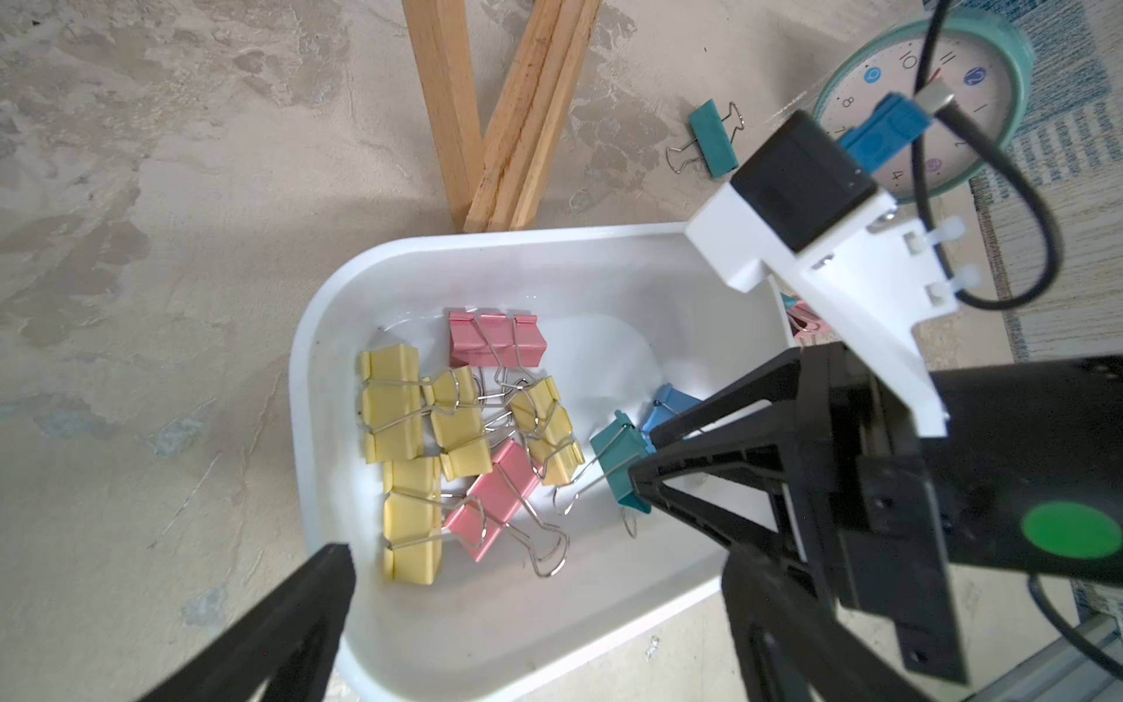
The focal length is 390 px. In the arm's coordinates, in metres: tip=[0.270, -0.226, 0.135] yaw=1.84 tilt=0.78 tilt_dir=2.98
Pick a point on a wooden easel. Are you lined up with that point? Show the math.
Wooden easel: pixel (447, 122)
Where the gripper would land if lowered straight down: (459, 500)
Gap right in the image ≈ -0.025 m
Gap up in the image ≈ 0.140 m
Image right, in the arm's axes = (cos(yaw), sin(yaw)) = (cos(1.84), sin(1.84)) = (-0.266, 0.964)
Image up, in the arm's axes = (-sin(yaw), cos(yaw)) = (-0.964, -0.266)
Move = gap right × image right + gap up × image up = -0.025 × (-0.266, 0.964) + 0.140 × (-0.964, -0.266) = (-0.128, -0.061) m
Target = tip + move = (0.270, -0.226) + (-0.128, -0.061) = (0.142, -0.287) m
Length of the move = √((-0.128)² + (-0.061)²) = 0.142 m
Lined up (within 0.02 m)? 0.142 ≥ 0.02, so no
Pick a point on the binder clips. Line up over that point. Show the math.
Binder clips: pixel (461, 426)
Where the gripper would land if lowered straight down: (459, 500)
Gap right in the image ≈ -0.001 m
Gap up in the image ≈ 0.033 m
Image right, in the arm's axes = (cos(yaw), sin(yaw)) = (cos(1.84), sin(1.84)) = (-0.266, 0.964)
Image up, in the arm's axes = (-sin(yaw), cos(yaw)) = (-0.964, -0.266)
Move = gap right × image right + gap up × image up = -0.001 × (-0.266, 0.964) + 0.033 × (-0.964, -0.266) = (-0.032, -0.010) m
Target = tip + move = (0.270, -0.226) + (-0.032, -0.010) = (0.238, -0.236) m
Length of the move = √((-0.032)² + (-0.010)²) = 0.034 m
Already lined up (within 0.02 m)? 0.034 ≥ 0.02, so no
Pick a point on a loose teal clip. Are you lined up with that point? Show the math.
Loose teal clip: pixel (713, 141)
Where the gripper would land if lowered straight down: (459, 500)
Gap right in the image ≈ 0.180 m
Gap up in the image ≈ 0.234 m
Image right, in the arm's axes = (cos(yaw), sin(yaw)) = (cos(1.84), sin(1.84)) = (-0.266, 0.964)
Image up, in the arm's axes = (-sin(yaw), cos(yaw)) = (-0.964, -0.266)
Move = gap right × image right + gap up × image up = 0.180 × (-0.266, 0.964) + 0.234 × (-0.964, -0.266) = (-0.273, 0.111) m
Target = tip + move = (0.270, -0.226) + (-0.273, 0.111) = (-0.003, -0.115) m
Length of the move = √((-0.273)² + 0.111²) = 0.295 m
Lined up (within 0.02 m)? 0.295 ≥ 0.02, so no
